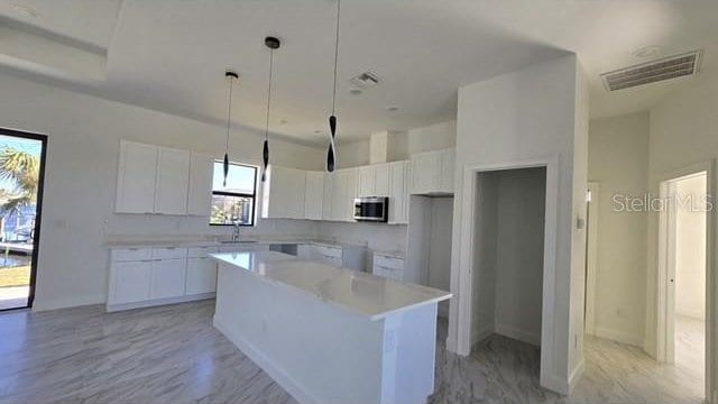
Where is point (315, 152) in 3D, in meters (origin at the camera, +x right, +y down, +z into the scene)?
(-0.95, -1.10, 7.39)

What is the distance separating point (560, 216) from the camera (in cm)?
300

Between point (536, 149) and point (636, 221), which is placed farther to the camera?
point (636, 221)

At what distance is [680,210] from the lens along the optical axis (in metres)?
5.62

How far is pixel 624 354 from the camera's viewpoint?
3.84 meters

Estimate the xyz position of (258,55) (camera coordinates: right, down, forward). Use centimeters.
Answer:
(-98, -143, 326)

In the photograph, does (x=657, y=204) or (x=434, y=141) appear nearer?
(x=657, y=204)

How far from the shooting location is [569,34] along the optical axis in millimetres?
2650

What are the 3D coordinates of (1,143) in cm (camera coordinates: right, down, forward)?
(-455, -75, 427)

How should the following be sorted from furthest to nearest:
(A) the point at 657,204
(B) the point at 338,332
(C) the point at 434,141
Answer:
(C) the point at 434,141
(A) the point at 657,204
(B) the point at 338,332

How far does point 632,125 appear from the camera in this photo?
427cm

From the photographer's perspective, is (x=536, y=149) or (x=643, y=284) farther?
(x=643, y=284)

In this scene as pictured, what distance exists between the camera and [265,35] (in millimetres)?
2889

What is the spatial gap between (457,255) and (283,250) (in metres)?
3.73

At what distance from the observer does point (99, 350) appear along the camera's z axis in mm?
3301

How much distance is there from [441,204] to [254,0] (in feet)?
12.2

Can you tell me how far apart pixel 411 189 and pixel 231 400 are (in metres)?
3.38

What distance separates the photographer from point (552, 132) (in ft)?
10.1

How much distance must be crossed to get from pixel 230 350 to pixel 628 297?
4.78 metres

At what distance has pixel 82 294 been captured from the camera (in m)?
4.70

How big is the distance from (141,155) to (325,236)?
3606 mm

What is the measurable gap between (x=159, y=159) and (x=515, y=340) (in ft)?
18.2

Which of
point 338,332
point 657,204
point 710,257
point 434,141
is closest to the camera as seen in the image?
point 338,332
